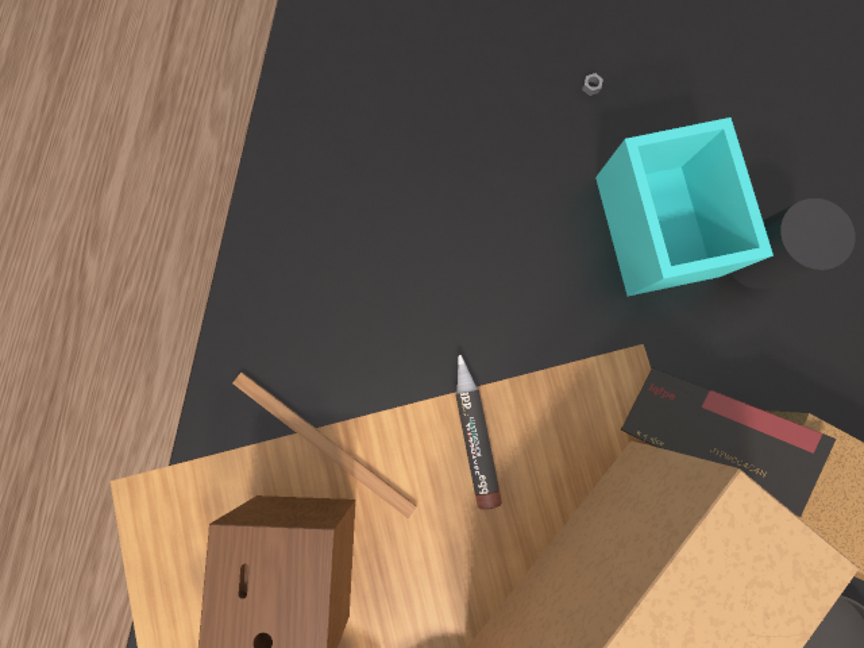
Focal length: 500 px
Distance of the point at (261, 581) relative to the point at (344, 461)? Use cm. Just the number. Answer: 9.4
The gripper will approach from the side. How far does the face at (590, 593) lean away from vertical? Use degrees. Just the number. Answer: 0
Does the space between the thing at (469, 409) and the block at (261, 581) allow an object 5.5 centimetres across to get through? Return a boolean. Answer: true
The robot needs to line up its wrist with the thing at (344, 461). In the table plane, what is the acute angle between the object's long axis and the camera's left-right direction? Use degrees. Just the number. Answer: 36
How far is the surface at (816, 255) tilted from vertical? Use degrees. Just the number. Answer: 90
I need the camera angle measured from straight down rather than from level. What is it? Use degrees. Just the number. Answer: 7
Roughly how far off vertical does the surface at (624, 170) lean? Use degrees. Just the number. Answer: 0
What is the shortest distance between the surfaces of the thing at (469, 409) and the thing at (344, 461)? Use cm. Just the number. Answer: 4.1
